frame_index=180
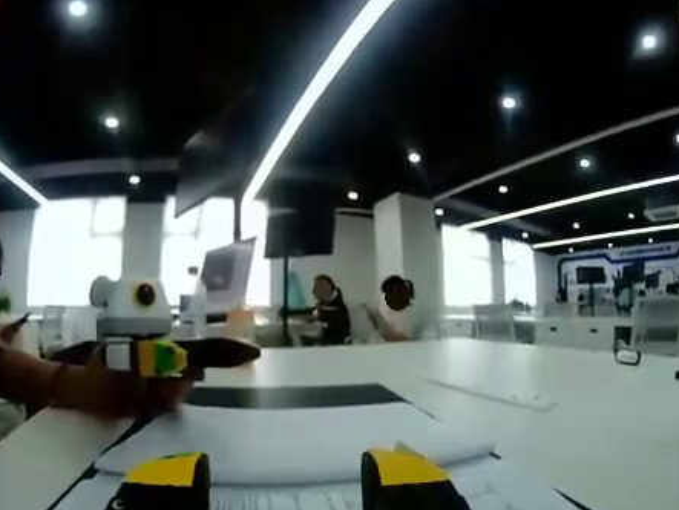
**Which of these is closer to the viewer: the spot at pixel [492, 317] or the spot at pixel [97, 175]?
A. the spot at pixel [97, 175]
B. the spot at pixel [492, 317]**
B

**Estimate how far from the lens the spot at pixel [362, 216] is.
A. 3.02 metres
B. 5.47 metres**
B

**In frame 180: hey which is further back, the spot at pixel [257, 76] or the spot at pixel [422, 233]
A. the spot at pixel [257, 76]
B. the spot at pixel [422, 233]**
B

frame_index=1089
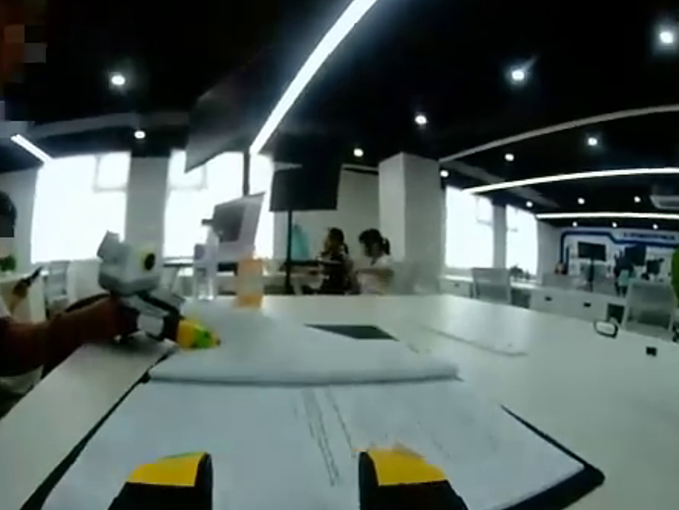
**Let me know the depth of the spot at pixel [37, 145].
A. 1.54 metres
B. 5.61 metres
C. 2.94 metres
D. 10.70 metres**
C

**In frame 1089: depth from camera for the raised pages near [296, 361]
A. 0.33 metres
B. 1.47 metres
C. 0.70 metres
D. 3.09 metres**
A

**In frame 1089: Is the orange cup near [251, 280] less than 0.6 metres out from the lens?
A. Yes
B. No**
B

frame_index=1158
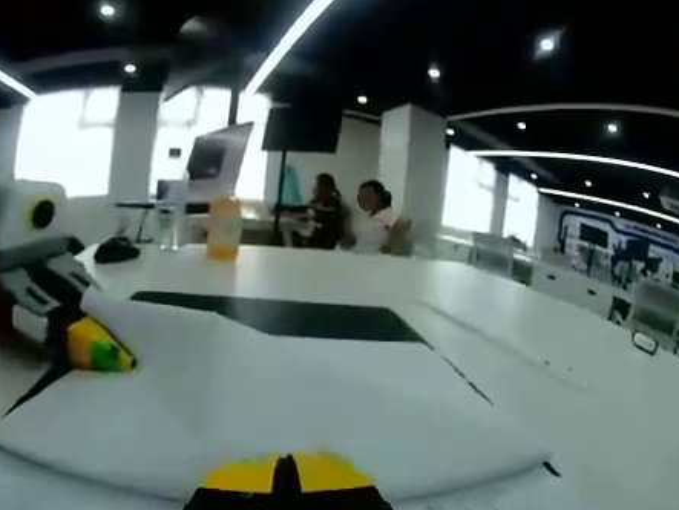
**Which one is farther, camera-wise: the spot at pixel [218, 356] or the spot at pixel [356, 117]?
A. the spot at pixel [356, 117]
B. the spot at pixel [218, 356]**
A

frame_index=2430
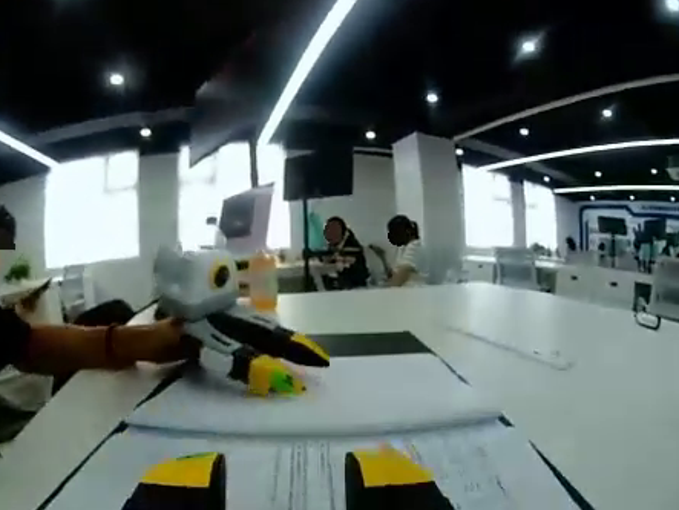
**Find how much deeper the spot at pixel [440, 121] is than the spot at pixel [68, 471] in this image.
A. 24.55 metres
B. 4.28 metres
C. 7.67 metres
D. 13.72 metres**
B

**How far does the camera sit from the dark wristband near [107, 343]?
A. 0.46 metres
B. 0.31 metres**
B

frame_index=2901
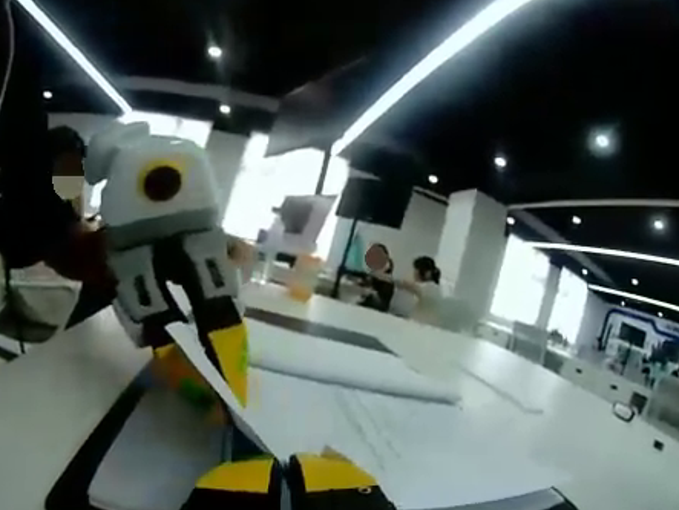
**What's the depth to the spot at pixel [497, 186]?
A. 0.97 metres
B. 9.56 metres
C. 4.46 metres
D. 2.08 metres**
C

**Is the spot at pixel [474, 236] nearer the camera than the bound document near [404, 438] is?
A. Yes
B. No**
B

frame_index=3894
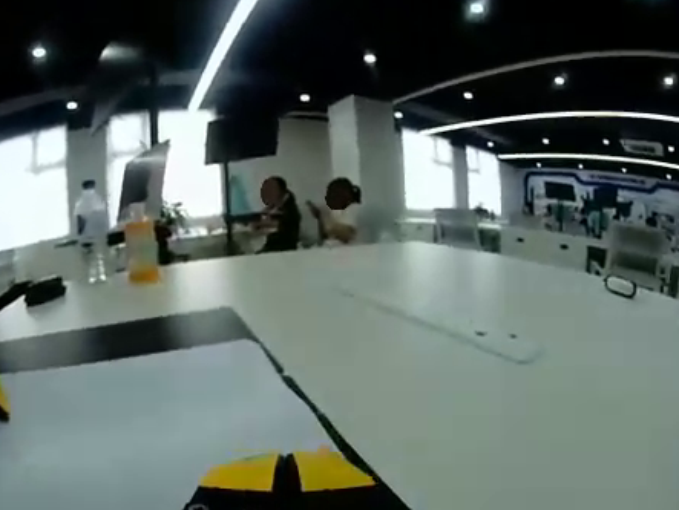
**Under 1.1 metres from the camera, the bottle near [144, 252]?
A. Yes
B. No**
A

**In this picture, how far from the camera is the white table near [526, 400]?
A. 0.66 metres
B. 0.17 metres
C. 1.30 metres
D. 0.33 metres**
B

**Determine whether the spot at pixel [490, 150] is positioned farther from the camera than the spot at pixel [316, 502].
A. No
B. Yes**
B

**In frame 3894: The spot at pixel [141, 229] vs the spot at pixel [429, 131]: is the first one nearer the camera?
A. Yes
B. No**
A

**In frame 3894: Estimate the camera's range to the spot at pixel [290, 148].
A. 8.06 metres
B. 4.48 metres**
B

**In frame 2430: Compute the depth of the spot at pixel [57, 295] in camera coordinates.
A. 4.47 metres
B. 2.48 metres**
B

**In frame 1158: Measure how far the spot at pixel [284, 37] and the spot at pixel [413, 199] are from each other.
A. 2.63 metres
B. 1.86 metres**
A

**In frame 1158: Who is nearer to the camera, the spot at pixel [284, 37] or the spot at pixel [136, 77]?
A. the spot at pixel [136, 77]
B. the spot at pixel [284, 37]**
B

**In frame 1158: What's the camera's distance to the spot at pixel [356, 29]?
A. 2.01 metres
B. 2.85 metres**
B

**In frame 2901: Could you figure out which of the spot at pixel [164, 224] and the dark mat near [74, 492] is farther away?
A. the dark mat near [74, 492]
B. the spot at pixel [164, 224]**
B

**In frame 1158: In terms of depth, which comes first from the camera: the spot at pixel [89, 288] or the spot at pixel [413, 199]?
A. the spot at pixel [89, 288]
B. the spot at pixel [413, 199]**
A

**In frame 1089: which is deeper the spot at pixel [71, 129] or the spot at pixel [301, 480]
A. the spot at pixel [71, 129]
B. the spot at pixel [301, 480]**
A

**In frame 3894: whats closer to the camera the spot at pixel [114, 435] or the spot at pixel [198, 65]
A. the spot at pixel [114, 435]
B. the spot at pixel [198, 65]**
A

